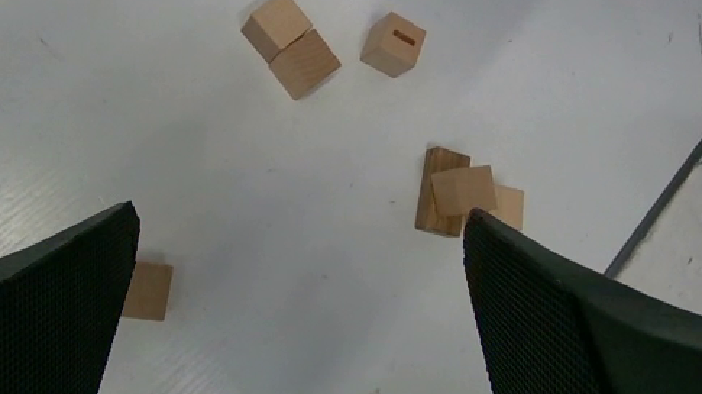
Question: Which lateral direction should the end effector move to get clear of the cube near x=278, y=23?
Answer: right

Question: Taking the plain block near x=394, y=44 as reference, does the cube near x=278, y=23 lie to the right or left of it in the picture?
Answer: left

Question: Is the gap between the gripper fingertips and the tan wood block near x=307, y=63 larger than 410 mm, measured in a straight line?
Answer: no

